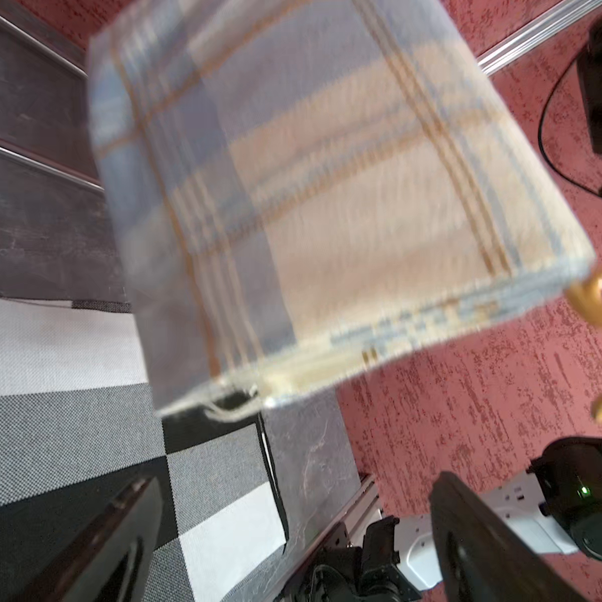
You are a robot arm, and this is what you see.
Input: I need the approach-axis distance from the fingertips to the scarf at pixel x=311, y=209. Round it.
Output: The fingertips would come level with the scarf at pixel x=311, y=209 after a forward move of 4 inches.
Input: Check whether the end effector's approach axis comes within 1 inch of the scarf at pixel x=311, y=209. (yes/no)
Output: No
